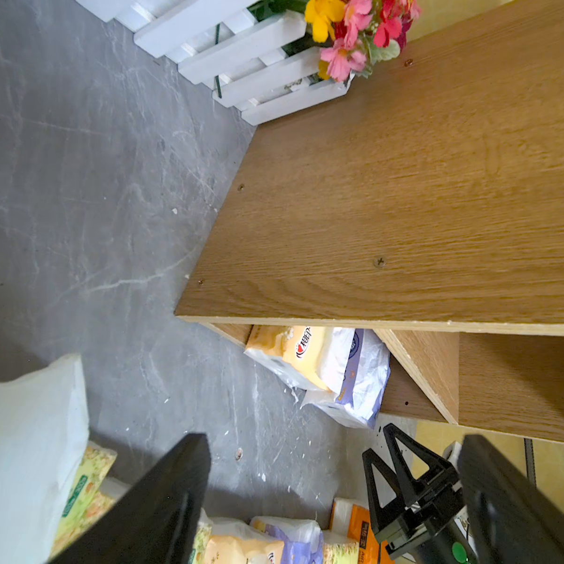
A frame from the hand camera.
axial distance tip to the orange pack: 181 mm
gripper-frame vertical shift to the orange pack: down: 391 mm
